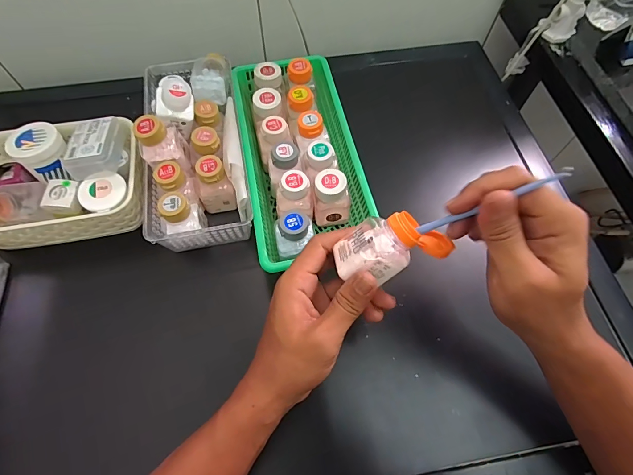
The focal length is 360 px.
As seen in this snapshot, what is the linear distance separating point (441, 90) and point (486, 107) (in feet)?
0.239

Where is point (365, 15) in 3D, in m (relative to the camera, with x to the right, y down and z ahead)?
(0.080, -0.364, 0.578)

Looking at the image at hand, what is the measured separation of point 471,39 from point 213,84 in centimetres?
44.3

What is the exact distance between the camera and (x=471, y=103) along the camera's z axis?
538mm

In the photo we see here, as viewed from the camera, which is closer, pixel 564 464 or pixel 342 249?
pixel 342 249

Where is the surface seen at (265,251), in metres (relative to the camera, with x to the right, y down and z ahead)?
(-0.053, 0.014, 0.363)

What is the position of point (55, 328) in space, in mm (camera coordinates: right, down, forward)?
(-316, 109, 427)

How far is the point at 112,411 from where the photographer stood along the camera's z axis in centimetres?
44.4

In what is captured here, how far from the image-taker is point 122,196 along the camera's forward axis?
391 mm

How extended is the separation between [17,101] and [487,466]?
78.0cm

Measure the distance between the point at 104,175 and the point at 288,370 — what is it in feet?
1.014

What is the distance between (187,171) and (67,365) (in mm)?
277

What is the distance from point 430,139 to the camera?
0.560 metres

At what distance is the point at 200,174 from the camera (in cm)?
37.9

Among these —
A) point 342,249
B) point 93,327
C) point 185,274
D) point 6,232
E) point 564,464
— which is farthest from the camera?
point 185,274

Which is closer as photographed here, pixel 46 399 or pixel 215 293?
pixel 46 399

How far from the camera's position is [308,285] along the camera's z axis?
0.296 meters

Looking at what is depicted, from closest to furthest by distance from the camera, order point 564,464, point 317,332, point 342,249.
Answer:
point 317,332 → point 342,249 → point 564,464

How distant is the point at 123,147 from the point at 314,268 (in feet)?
0.980

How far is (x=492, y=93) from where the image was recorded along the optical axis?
53.6 centimetres

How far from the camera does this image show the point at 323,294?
323mm

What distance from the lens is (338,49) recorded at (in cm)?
61.3

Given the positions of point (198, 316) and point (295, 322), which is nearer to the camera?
point (295, 322)
